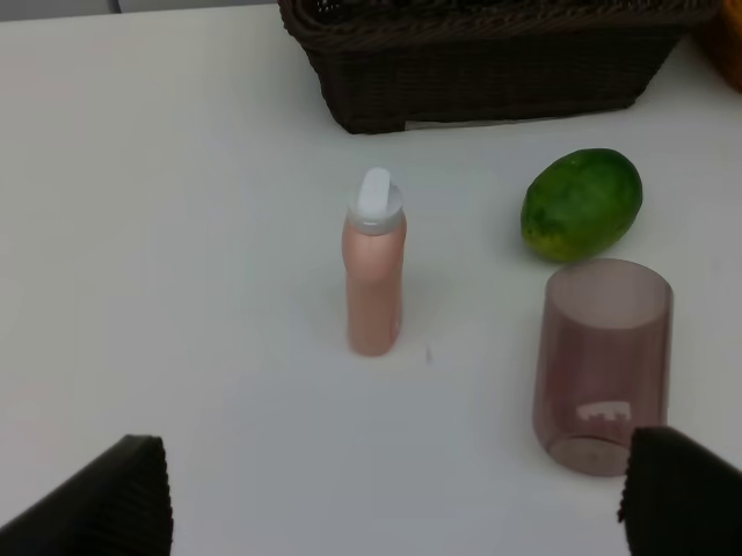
Looking at this photo, which side of the cup holds the pink bottle at <373, 272>, left or right?
Left
With y pointing up, when moving the mouse from the cup to the pink bottle at <373, 272>, is the vertical offset positive or negative?
Positive
If the pink bottle at <373, 272> and the cup are sorted by x with reverse=True, which ends up last, the cup or the pink bottle at <373, 272>?
The pink bottle
If the picture were flipped upside down, would the pink bottle at <373, 272> be above the cup?
No
